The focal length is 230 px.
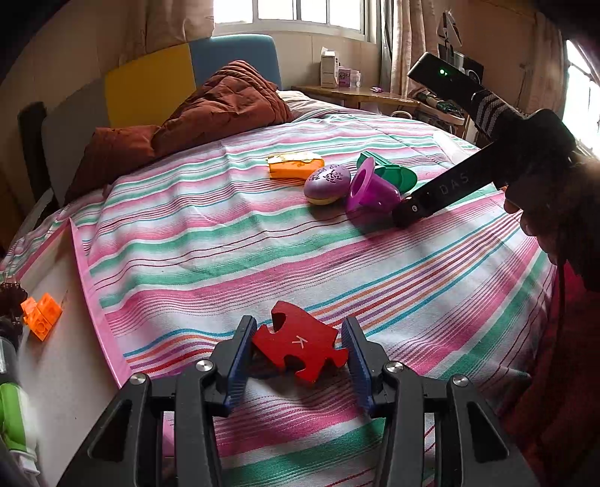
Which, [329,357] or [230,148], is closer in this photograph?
[329,357]

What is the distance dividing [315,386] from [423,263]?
0.12 metres

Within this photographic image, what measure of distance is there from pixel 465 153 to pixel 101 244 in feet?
1.88

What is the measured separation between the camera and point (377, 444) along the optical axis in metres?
0.08

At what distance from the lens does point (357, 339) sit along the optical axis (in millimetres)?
96

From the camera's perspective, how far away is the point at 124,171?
30.2 centimetres

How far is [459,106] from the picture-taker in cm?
9.4

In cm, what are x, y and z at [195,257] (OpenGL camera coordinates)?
(-8.0, 0.3, -16.8)

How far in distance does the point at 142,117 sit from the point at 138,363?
94.6 cm

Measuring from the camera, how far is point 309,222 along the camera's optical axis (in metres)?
0.20

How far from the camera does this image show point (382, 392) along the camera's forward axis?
6.8 centimetres

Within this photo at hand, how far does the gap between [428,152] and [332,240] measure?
13.36 inches

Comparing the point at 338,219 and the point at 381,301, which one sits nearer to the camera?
the point at 381,301

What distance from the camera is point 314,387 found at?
10.3 cm

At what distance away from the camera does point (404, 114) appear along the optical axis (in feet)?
2.74

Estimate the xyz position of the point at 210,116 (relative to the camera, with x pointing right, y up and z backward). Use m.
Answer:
(-0.164, 0.272, -0.345)

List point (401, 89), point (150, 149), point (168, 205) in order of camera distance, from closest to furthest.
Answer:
point (168, 205) < point (150, 149) < point (401, 89)
